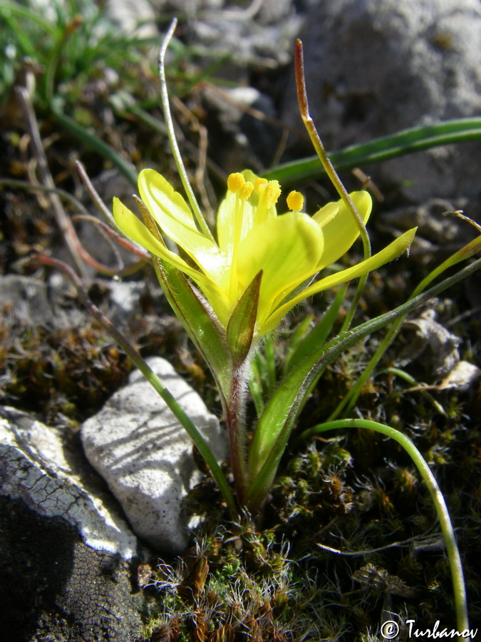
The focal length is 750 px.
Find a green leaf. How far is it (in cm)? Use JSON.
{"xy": [193, 314], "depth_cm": 6.6}
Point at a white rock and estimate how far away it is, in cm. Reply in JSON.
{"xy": [151, 454], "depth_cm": 7.5}
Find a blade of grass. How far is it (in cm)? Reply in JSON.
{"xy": [434, 494], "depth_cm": 5.9}
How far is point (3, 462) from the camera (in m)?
0.070
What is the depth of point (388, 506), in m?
0.074
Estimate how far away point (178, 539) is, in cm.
7.2
